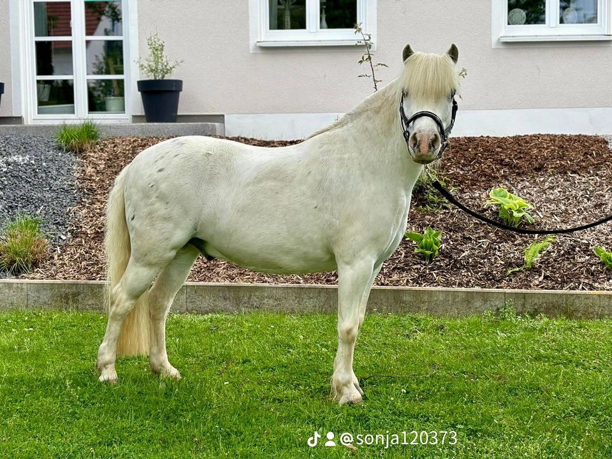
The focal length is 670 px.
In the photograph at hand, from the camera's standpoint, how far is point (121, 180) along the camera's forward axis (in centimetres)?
443

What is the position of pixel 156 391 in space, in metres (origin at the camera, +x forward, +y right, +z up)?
(4.18, -0.94, -1.02)

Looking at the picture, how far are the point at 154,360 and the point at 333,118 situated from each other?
6981mm

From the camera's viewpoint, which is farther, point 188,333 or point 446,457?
point 188,333

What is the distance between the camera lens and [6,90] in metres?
11.1

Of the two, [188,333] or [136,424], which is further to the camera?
[188,333]

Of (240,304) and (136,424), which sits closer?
(136,424)

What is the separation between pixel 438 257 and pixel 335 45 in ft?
17.2

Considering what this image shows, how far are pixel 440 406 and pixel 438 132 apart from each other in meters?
1.65

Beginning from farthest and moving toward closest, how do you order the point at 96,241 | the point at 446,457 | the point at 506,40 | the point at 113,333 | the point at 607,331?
the point at 506,40
the point at 96,241
the point at 607,331
the point at 113,333
the point at 446,457

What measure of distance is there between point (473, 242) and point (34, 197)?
510 centimetres

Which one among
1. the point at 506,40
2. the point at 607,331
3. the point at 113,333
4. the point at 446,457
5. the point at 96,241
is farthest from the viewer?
the point at 506,40

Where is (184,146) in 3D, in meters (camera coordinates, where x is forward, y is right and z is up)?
(4.26, -0.77, 0.53)

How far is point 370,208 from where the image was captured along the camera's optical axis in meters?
3.91

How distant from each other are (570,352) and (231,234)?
276 cm

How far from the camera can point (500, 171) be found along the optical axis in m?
8.54

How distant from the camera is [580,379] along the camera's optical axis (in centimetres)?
446

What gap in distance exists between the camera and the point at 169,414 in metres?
3.88

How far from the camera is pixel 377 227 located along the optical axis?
3.90 metres

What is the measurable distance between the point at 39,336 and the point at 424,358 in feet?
10.0

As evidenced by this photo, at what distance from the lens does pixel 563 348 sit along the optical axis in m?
5.11

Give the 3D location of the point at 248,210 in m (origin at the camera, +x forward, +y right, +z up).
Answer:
(4.09, -0.35, 0.12)

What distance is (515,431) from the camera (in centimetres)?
366
